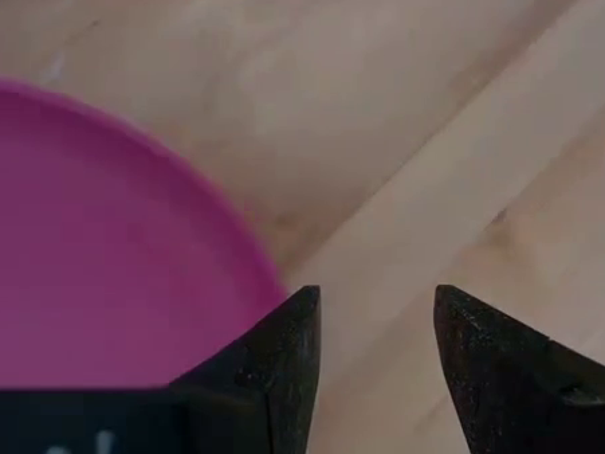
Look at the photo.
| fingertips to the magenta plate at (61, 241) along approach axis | 35 mm. |
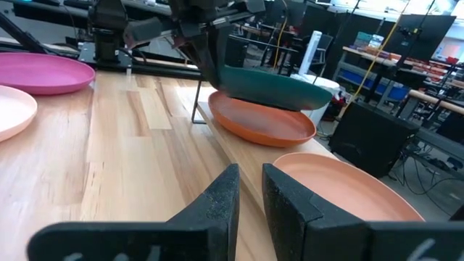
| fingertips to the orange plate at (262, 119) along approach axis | 328 mm. |
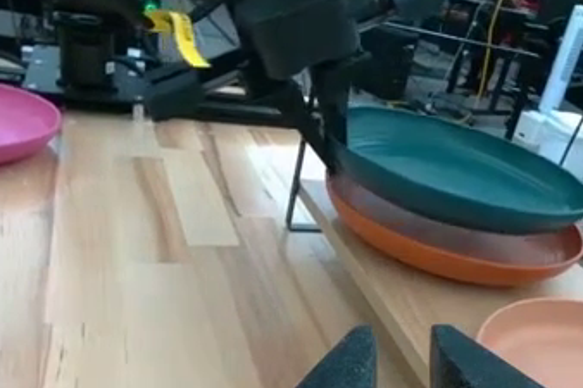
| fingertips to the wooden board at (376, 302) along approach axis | 210 mm. |
